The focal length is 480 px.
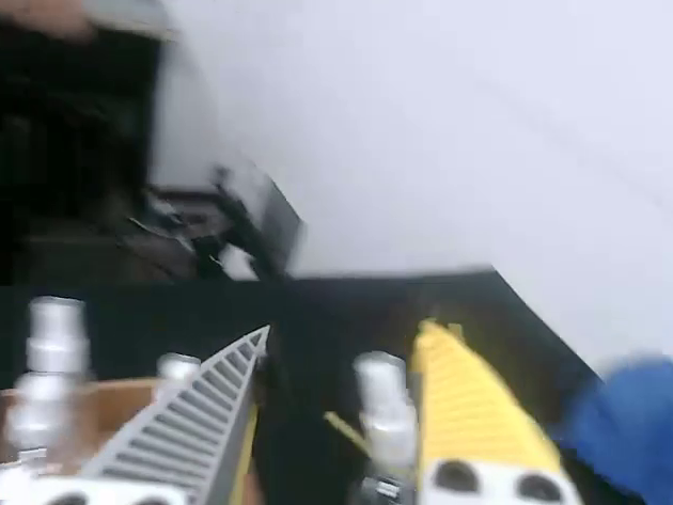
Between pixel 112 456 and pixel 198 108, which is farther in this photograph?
pixel 198 108

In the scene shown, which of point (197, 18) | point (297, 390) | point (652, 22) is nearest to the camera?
point (297, 390)

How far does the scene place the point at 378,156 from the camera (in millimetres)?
1006

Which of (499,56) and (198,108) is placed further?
(198,108)

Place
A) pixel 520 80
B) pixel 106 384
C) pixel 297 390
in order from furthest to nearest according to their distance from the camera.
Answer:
pixel 520 80, pixel 297 390, pixel 106 384

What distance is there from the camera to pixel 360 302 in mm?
642

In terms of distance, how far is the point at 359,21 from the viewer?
3.248ft

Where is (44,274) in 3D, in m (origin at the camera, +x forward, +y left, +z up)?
(1.630, 0.989, -0.076)

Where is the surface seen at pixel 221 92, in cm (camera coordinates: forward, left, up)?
(147.5, 35.2, 49.0)

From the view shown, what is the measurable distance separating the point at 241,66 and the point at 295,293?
97.0 cm

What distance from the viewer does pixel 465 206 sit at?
85.6cm

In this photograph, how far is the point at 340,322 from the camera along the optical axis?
1.959 ft

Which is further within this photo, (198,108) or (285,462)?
(198,108)

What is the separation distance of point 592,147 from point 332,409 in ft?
1.656

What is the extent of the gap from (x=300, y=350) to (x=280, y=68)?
908 mm

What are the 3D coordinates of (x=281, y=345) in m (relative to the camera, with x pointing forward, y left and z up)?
(0.535, 0.061, -0.102)

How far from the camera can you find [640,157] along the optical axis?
0.639 meters

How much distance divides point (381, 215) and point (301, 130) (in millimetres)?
343

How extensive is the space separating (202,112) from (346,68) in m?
0.825

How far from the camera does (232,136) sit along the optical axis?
149.3 centimetres

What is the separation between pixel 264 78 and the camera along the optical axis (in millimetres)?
1293

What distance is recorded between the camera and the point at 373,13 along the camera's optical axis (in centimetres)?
95.6

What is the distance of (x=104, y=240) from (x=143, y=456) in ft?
6.480
